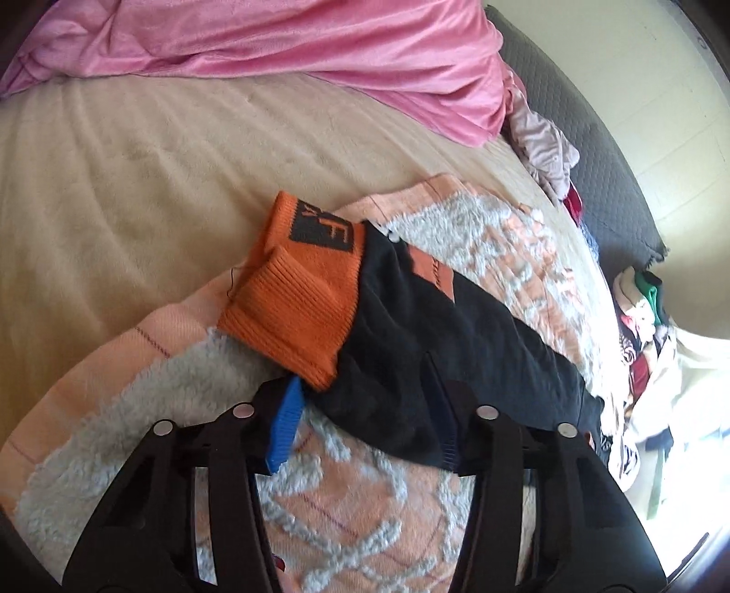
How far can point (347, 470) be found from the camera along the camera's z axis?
0.096 metres

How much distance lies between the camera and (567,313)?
0.356 meters

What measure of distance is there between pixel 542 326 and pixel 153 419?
0.329 meters

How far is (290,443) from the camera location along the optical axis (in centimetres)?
8.0

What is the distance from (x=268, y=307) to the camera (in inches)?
3.79

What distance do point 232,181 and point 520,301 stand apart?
0.257 metres

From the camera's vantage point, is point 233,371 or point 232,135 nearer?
point 233,371

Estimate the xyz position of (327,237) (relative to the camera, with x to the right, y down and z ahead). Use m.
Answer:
(-0.017, -0.025, 0.131)

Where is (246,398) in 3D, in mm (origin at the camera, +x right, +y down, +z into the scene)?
(-41, 38, 86)

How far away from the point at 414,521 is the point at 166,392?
0.370 feet

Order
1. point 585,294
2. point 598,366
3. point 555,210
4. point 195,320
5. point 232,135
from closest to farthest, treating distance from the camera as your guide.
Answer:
1. point 195,320
2. point 232,135
3. point 598,366
4. point 585,294
5. point 555,210

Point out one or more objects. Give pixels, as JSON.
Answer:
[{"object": "beige sheet", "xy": [114, 191]}]

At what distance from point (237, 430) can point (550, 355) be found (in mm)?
275

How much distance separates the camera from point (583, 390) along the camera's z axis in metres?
0.268

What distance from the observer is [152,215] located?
9.3cm

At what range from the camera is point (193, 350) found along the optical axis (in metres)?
0.080

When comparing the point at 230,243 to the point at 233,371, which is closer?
the point at 233,371

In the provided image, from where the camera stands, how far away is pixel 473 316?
179 mm
